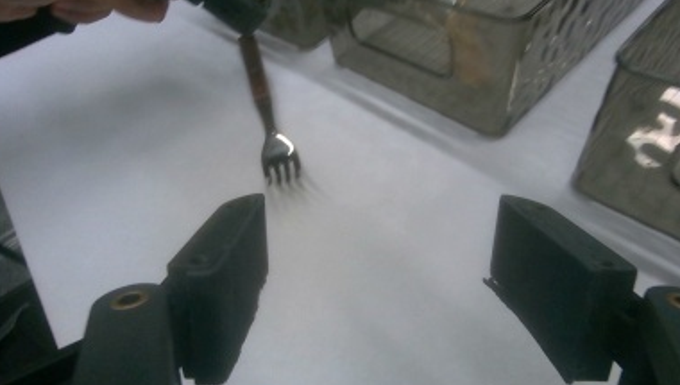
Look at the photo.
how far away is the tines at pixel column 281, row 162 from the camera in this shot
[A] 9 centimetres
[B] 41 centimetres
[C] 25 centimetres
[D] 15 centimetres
C
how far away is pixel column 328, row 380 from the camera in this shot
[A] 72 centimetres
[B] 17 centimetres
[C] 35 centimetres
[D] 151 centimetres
B
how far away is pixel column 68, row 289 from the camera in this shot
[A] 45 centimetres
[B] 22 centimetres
B
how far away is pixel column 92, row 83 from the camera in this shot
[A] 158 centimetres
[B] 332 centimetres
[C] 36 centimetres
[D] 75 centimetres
C
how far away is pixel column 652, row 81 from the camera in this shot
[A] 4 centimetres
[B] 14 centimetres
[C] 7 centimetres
B
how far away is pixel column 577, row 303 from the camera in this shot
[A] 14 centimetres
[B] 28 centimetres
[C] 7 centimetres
C
